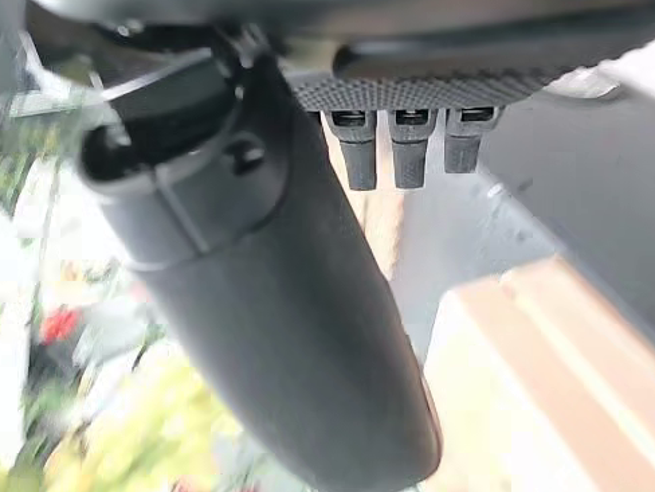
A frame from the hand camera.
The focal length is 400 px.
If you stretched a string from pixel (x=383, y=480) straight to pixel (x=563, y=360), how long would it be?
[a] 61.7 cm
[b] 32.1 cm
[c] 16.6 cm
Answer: b
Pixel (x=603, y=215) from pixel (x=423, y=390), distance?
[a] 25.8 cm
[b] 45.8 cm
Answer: b
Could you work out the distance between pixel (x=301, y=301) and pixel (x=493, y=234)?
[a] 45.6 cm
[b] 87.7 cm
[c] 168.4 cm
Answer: a
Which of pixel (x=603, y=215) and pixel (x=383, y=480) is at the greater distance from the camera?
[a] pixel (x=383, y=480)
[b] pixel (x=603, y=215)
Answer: b
